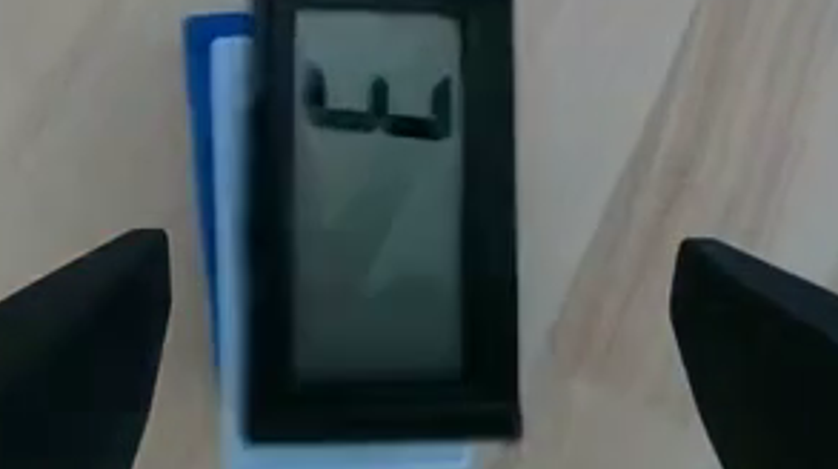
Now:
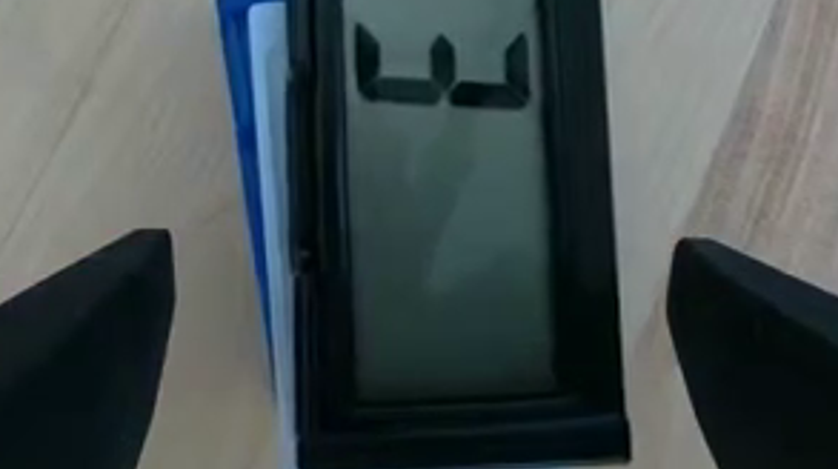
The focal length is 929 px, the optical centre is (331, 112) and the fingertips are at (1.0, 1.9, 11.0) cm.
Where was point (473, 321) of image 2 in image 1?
[396, 318]
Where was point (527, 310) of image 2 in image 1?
[442, 310]
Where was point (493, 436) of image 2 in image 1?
[407, 408]
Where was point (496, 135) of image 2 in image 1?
[421, 162]
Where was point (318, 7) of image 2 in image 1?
[276, 44]
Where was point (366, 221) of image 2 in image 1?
[308, 231]
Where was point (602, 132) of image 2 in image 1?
[509, 164]
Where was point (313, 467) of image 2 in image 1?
[257, 440]
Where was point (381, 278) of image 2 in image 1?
[319, 280]
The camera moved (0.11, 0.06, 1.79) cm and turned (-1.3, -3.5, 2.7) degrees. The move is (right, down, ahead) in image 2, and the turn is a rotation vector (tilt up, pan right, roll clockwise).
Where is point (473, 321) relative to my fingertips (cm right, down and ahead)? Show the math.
Same point in image 1: (396, 318)
Lens distortion: small
Without the rotation = (396, 318) rotated by (1.3, 3.5, -2.7) degrees = (462, 293)
Disparity in y = 293 − 321 = -28 px
Pixels from centre = 293 − 112 = 181 px
Depth = (focal length × move down − pixels from centre × move ahead) ÷ disparity = (929 × 0.06 − 181 × 1.79) ÷ (-28) = (55.74 − 323.99) ÷ (-28) = -268.25 ÷ (-28) = 9.6 cm
Right of the camera = (x − centre x) × depth ÷ focal length = (473 − 331) × 9.6 ÷ 929 = 1.5 cm
Down from the camera = (y − centre y) × depth ÷ focal length = (321 − 112) × 9.6 ÷ 929 = 2.2 cm
Offset = (right, down, depth) − fingertips = (1.5, 2.2, 9.6) − (1.0, 1.9, 11.0) = (0.5, 0.3, -1.4) cm
Is that point where the fingertips would close? yes
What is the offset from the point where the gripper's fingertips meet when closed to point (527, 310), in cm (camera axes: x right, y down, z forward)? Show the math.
Same point in image 1: (442, 310)
Lens distortion: small
Without the rotation = (442, 310) rotated by (1.3, 3.5, -2.7) degrees = (508, 283)
Disparity in y = 283 − 310 = -27 px
Pixels from centre = 283 − 112 = 171 px
Depth = (focal length × move down − pixels from centre × move ahead) ÷ disparity = (929 × 0.06 − 171 × 1.79) ÷ (-27) = (55.74 − 306.09) ÷ (-27) = -250.35 ÷ (-27) = 9.3 cm
Right of the camera = (x − centre x) × depth ÷ focal length = (527 − 331) × 9.3 ÷ 929 = 2.0 cm
Down from the camera = (y − centre y) × depth ÷ focal length = (310 − 112) × 9.3 ÷ 929 = 2.0 cm
Offset = (right, down, depth) − fingertips = (2.0, 2.0, 9.3) − (1.0, 1.9, 11.0) = (1.0, 0.1, -1.7) cm
Is that point where the fingertips would close? yes
